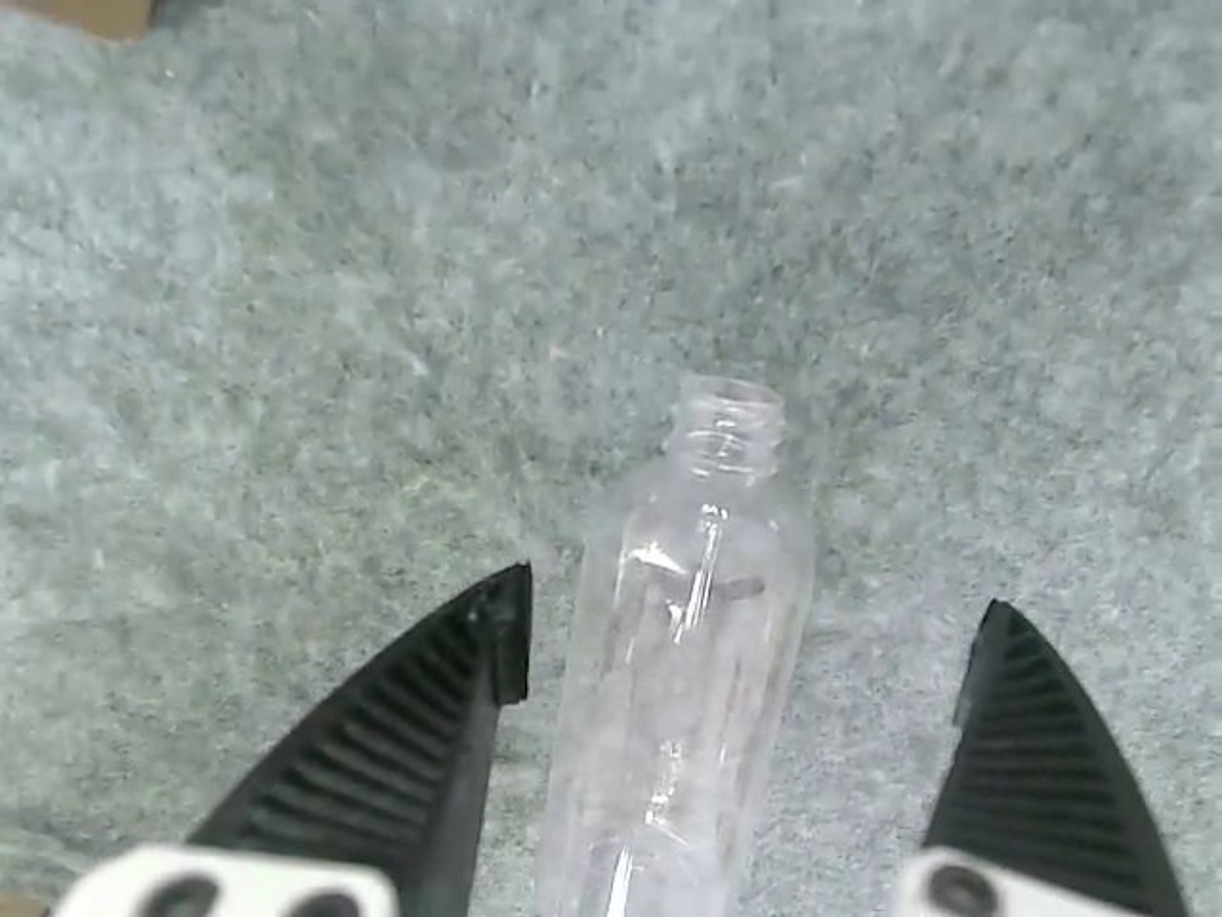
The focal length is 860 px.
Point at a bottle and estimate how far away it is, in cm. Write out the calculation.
Location: (694, 591)
Endpoints: (572, 637), (790, 672)
Size in the image = sqrt((790 - 572)**2 + (672 - 637)**2) = 221 px
Actual size ~ 5.0 cm
Depth = focal length * actual size / size in the image = 860 * 5.0 / 221 = 19.5 cm
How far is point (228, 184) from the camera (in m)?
0.150
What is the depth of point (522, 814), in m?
0.198
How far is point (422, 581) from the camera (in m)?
0.177
